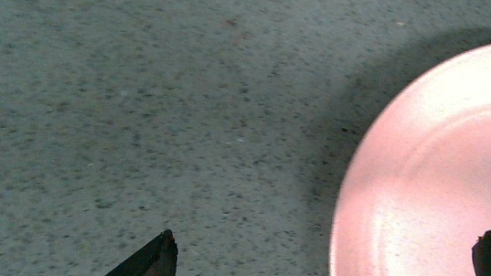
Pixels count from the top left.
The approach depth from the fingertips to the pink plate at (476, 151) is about 10.9 cm.
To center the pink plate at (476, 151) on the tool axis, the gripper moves 9.8 cm to the right and 2.7 cm down.
